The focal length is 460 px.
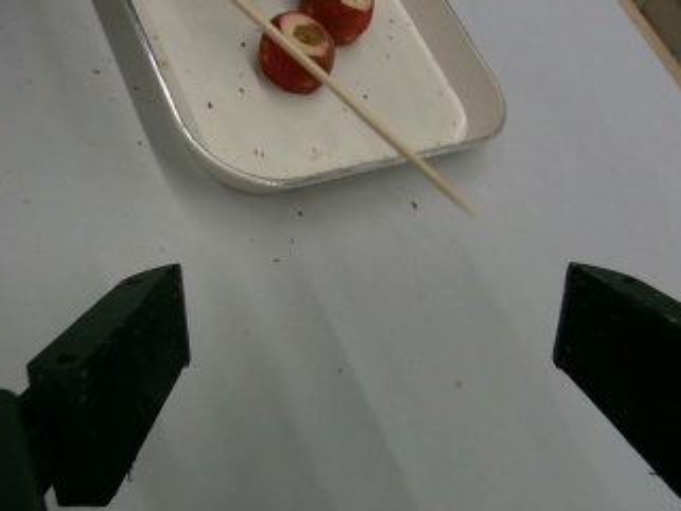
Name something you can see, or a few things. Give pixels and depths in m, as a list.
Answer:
- stick (458,201): 0.192 m

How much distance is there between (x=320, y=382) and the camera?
0.468 feet

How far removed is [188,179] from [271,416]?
0.08 metres

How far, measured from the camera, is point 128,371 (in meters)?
0.07

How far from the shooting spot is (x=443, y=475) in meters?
0.15

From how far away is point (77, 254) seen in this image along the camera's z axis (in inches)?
4.99

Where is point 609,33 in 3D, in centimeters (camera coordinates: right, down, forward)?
(19.3, -16.0, 33.5)

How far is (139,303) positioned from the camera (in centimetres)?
7.2

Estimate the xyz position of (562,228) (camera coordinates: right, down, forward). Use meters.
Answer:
(0.106, -0.013, 0.223)

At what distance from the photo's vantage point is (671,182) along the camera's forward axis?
28.7cm

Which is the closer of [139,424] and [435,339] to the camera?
[139,424]

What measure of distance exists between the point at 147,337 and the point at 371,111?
0.484ft

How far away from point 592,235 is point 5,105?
0.812ft

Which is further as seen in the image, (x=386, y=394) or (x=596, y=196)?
(x=596, y=196)

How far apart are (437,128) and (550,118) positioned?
0.293 feet

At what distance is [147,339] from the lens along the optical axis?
0.07 meters

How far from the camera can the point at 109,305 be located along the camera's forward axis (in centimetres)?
7.3

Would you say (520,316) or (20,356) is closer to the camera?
(20,356)
